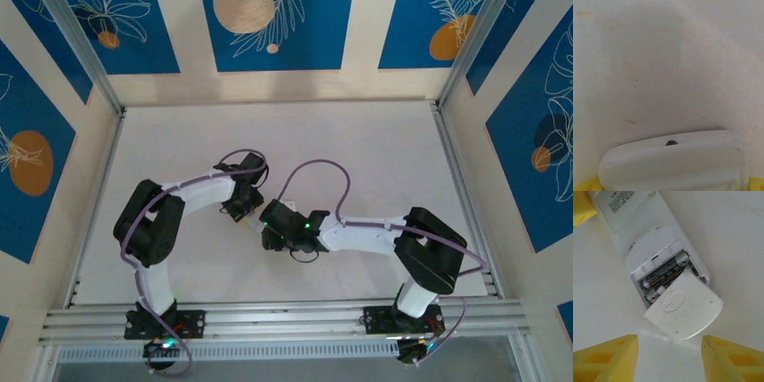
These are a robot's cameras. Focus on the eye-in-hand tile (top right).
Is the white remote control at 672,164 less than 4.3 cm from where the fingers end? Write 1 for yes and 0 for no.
1

